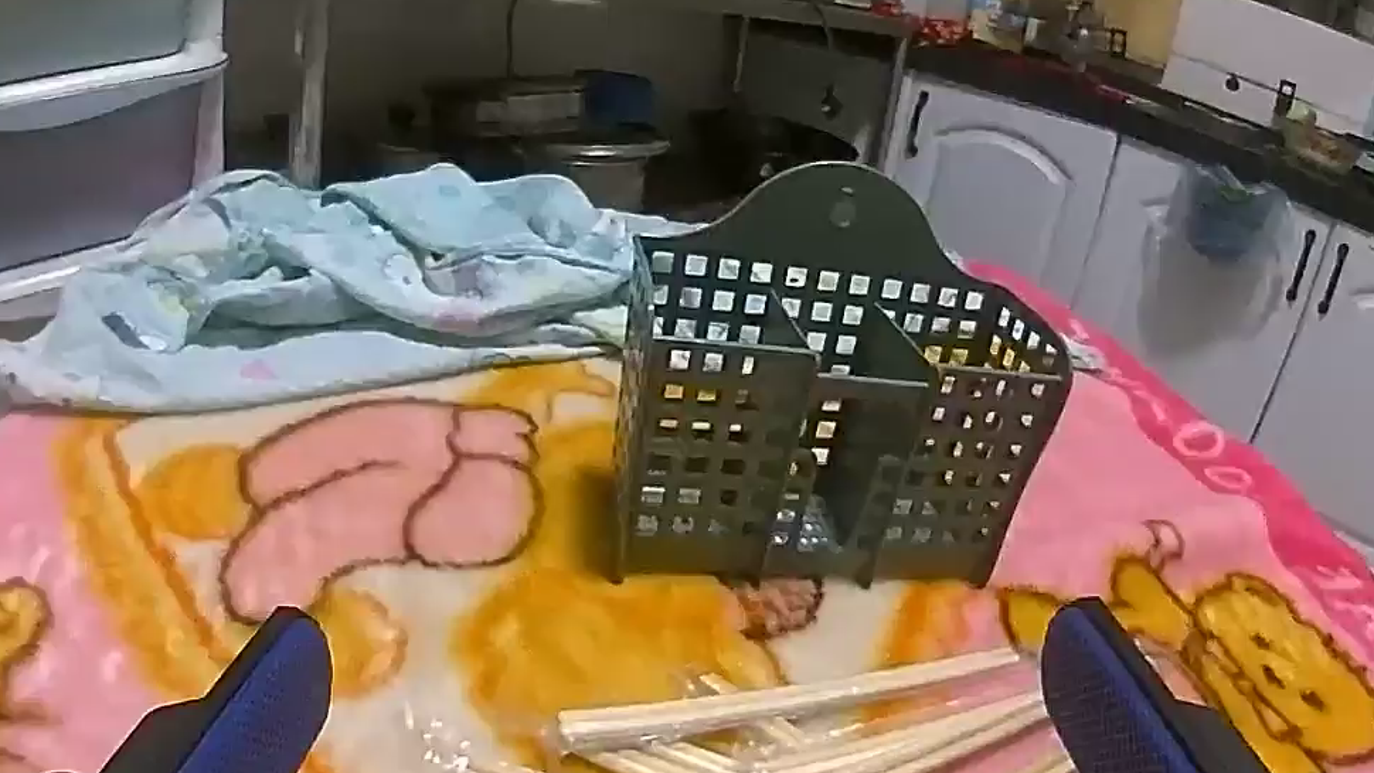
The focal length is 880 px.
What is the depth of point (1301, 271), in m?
1.156
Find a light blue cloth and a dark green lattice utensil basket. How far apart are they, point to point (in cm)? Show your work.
Light blue cloth: pixel (252, 292), depth: about 43.3 cm
Dark green lattice utensil basket: pixel (835, 399), depth: about 31.9 cm
Offset in the image plane: about 29.2 cm
Depth offset = 43.3 - 31.9 = 11.4 cm
Straight-line distance = sqrt(offset in the image plane^2 + depth offset^2) = sqrt(29.2^2 + 11.4^2) = 31.3 cm
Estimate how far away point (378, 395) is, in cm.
43.9
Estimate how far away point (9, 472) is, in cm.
32.0
